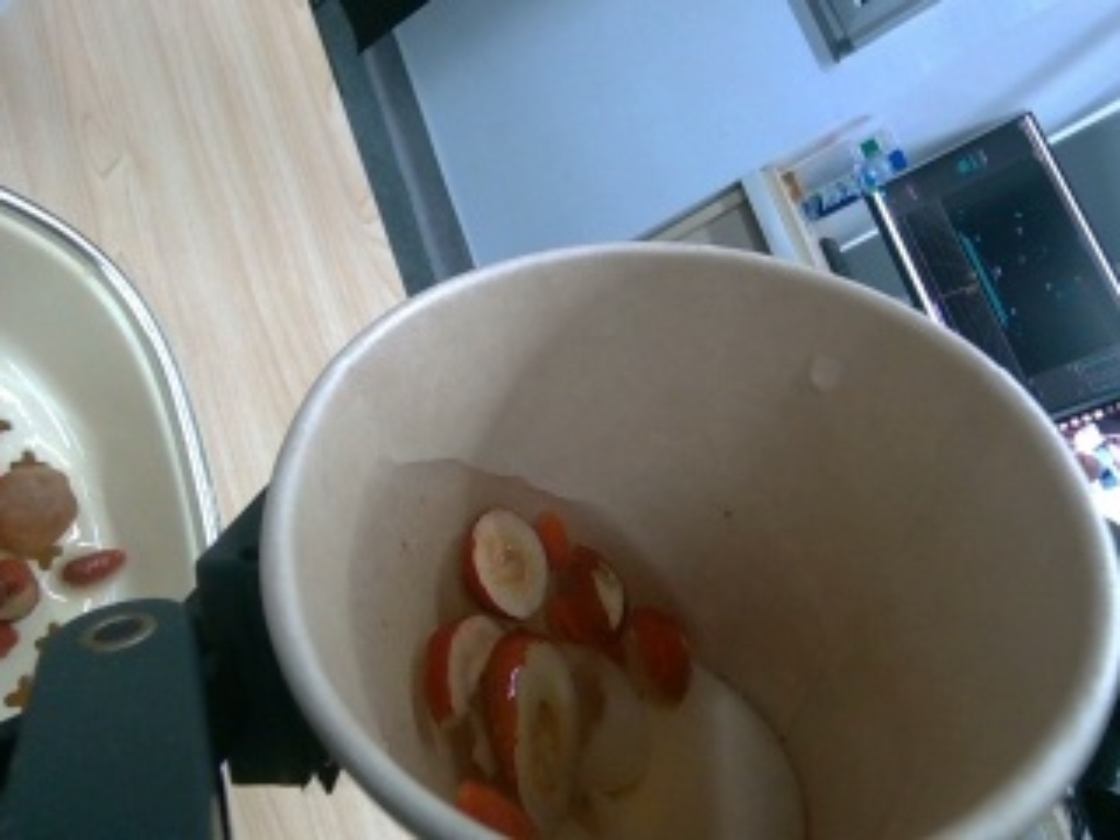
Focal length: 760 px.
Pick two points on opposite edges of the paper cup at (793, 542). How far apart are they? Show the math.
True size ≈ 7.6 cm
Edge pixels: (264, 542), (1111, 542)
Size in pixels = 1111 − 264 = 847 px
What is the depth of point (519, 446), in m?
0.109
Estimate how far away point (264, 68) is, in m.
0.453
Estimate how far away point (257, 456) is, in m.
0.339
